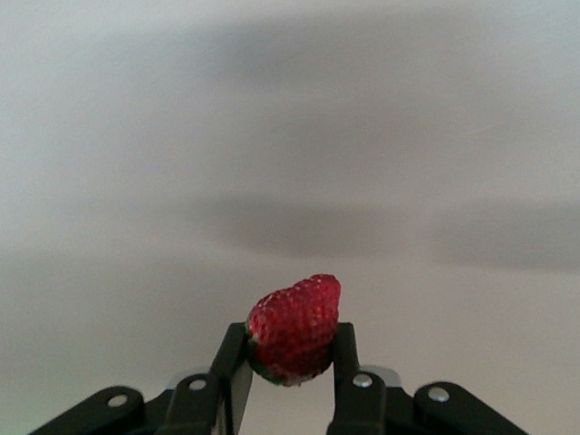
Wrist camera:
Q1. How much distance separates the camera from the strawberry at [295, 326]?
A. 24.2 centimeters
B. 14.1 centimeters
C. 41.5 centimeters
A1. B. 14.1 centimeters

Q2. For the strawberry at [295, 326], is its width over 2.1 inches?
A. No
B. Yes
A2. A. No

